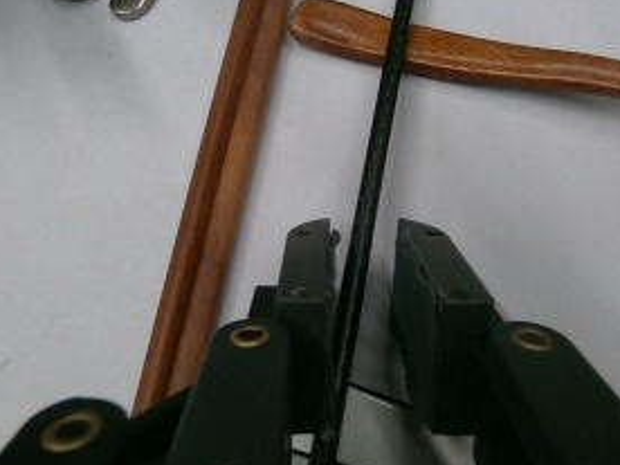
depth from camera for the black chopstick at (376,144)
A: 125 mm B: 42 mm C: 24 mm D: 72 mm
A

From this vantage point, how far off is the wooden spoon at (558,66)?
A: 841 mm B: 232 mm C: 441 mm D: 121 mm
D

What's the camera depth reading for pixel (546,108)?
A: 59 mm B: 87 mm C: 186 mm D: 127 mm
D

What's the as-the-crow-flies distance from the wooden spoon at (558,66) to pixel (452,409)?
A: 35 mm B: 21 mm C: 95 mm D: 58 mm
C

